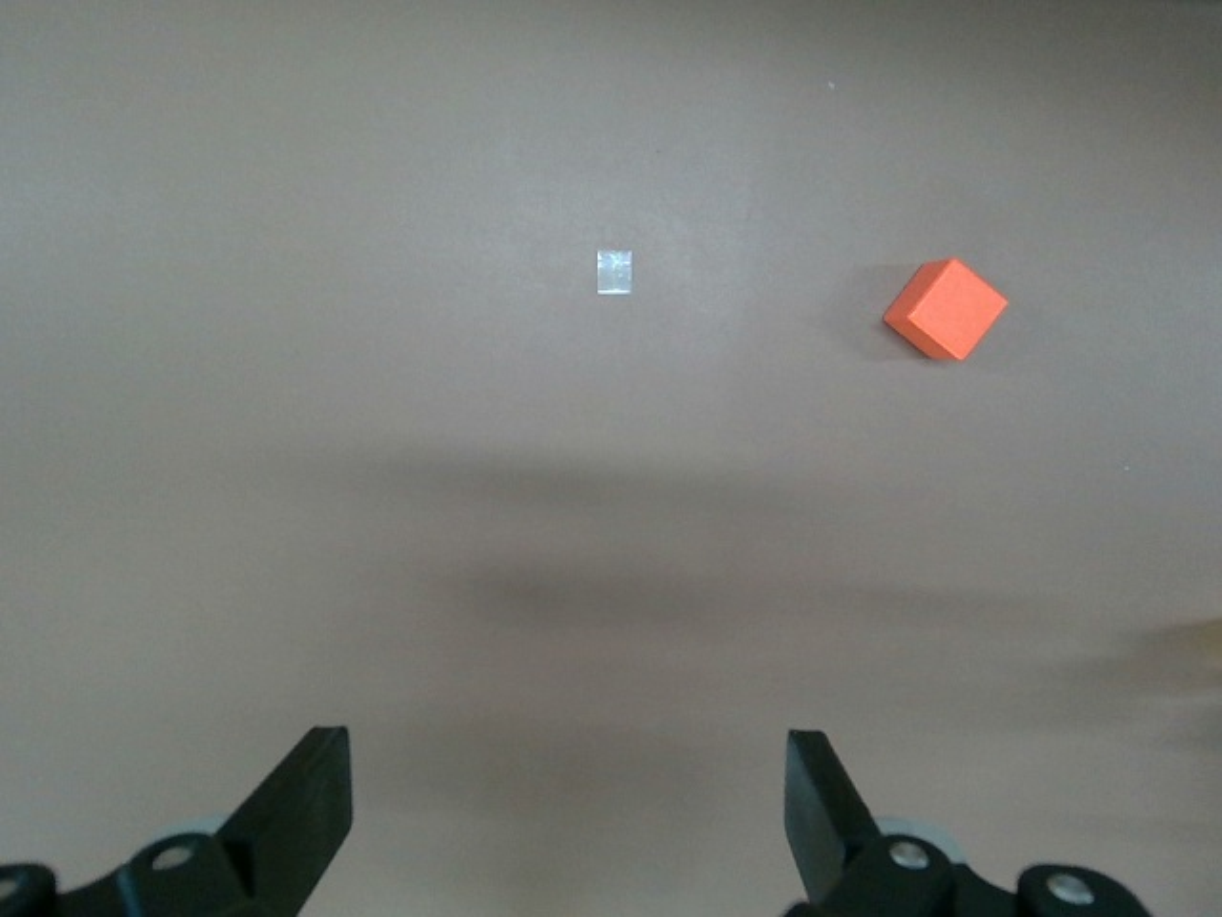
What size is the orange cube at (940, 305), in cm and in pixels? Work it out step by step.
Actual size ≈ 6.2 cm
Edges: (909, 281), (981, 337)
Size in the image = sqrt((981 - 909)^2 + (337 - 281)^2) = 91 px
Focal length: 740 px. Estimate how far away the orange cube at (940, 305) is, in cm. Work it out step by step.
Distance = focal length * actual size / size in the image = 740 * 6.2 / 91 = 50.4 cm
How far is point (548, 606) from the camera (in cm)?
57.2
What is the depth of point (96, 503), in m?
0.555
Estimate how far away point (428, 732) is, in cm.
59.0
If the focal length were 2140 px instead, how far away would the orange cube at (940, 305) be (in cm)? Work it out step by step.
Distance = focal length * actual size / size in the image = 2140 * 6.2 / 91 = 145.8 cm
